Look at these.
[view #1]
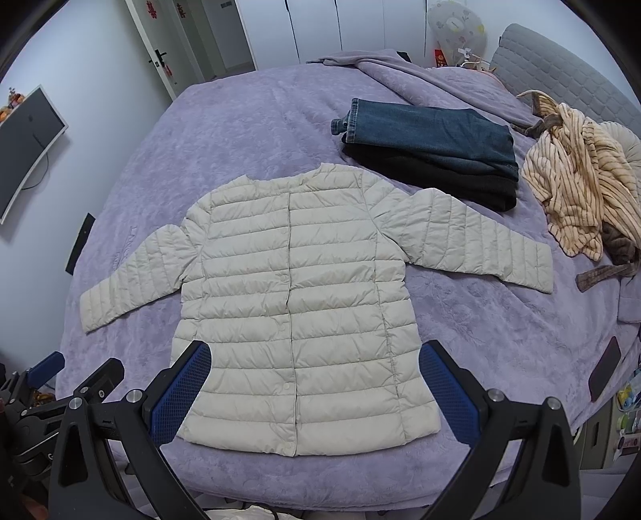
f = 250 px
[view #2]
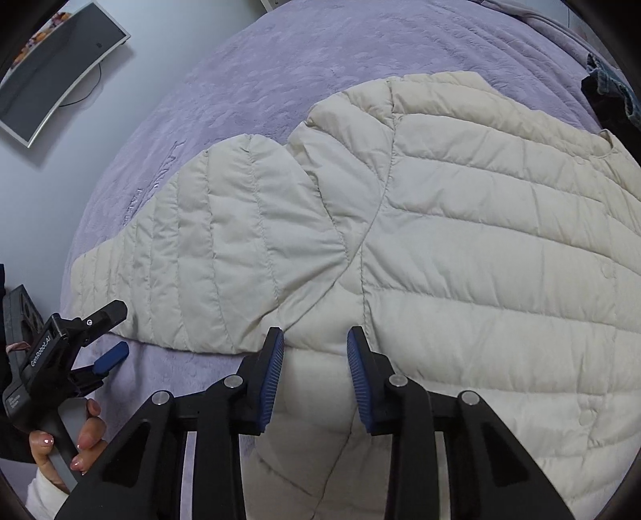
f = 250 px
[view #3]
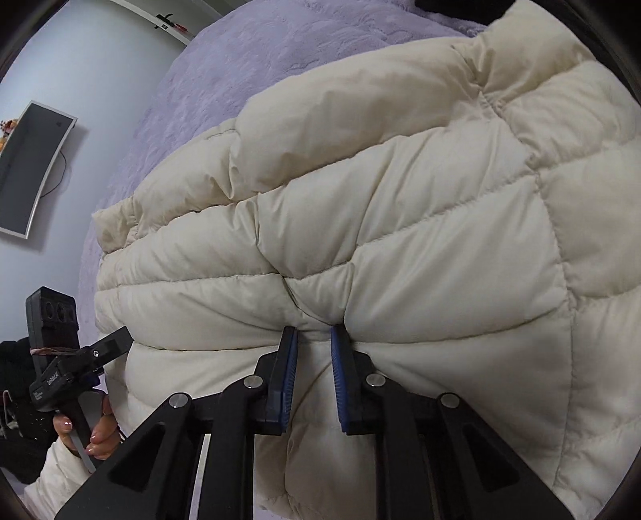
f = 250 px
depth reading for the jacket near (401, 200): 7 centimetres
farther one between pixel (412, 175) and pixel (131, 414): Pixel (131, 414)
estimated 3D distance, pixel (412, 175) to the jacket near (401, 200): 1 centimetre
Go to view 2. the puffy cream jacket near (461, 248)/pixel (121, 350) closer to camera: The puffy cream jacket near (461, 248)
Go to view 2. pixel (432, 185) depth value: 12 centimetres
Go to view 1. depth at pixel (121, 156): 123 centimetres
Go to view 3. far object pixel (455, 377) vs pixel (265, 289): Pixel (265, 289)
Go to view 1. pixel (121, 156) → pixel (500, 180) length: 207 centimetres
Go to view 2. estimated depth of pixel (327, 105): 15 centimetres
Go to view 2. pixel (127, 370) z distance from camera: 17 centimetres
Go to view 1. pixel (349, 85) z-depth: 75 centimetres
